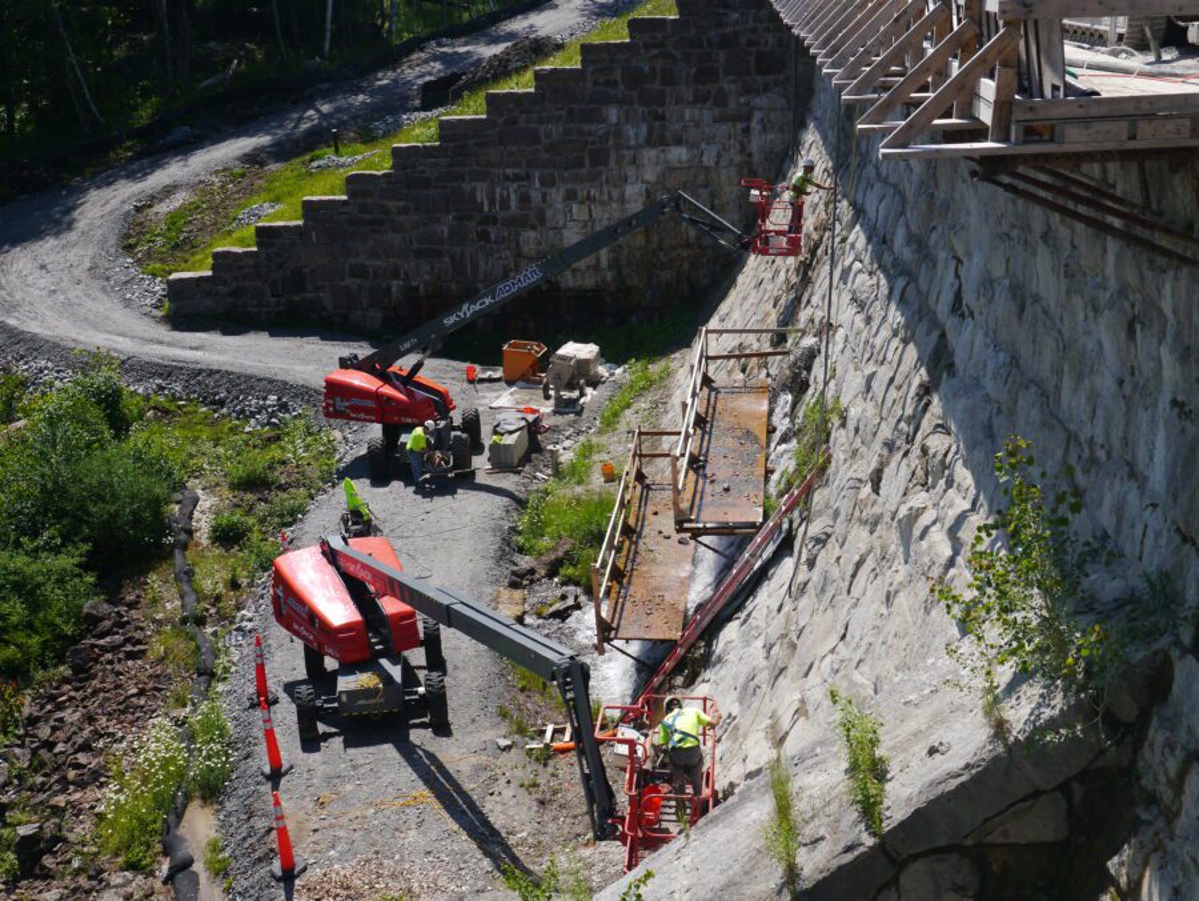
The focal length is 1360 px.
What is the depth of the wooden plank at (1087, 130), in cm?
613.3
